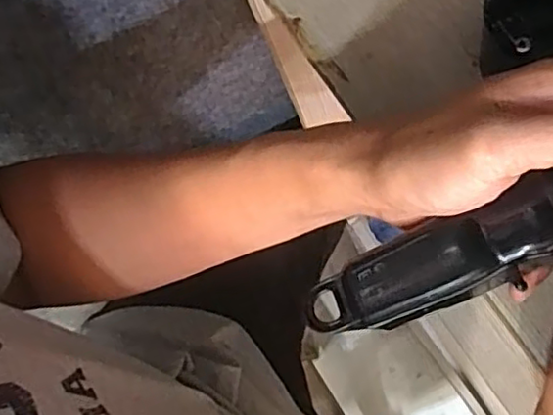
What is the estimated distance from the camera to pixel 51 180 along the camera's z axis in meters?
0.394

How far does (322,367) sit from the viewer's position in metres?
1.159

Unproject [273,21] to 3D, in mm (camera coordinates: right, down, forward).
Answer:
(1, -118, 427)

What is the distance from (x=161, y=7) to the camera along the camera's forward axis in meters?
0.550

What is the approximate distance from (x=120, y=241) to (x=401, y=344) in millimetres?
849

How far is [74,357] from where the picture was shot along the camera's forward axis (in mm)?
358

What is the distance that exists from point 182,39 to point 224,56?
0.058 m

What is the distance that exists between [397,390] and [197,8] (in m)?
0.783

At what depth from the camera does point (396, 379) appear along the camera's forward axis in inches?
44.14

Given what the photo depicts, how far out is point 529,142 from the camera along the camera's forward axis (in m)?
0.216

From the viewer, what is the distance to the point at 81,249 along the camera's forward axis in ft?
1.247

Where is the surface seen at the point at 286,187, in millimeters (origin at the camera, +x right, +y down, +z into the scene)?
(6, -9, 303)

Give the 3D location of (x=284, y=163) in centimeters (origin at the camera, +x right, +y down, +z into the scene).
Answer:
(0.5, -1.9, 29.7)

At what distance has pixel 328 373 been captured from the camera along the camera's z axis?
115.6 centimetres

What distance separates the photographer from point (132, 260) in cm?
37.6
